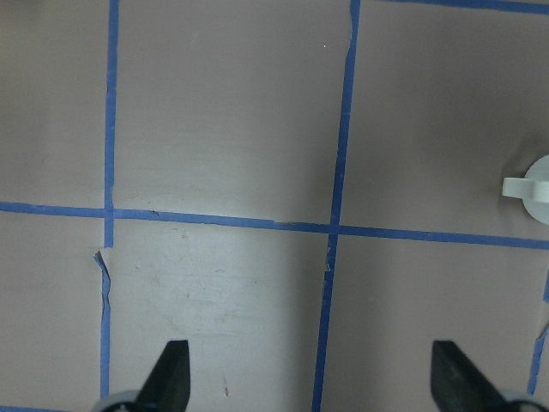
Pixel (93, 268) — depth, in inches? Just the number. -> 17.0
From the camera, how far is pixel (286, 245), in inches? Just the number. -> 16.8
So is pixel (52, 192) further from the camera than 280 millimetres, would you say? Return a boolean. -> true
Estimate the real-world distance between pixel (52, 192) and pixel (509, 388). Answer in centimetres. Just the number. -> 54.7
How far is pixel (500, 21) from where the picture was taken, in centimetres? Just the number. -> 39.7
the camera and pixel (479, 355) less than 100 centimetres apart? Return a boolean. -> true
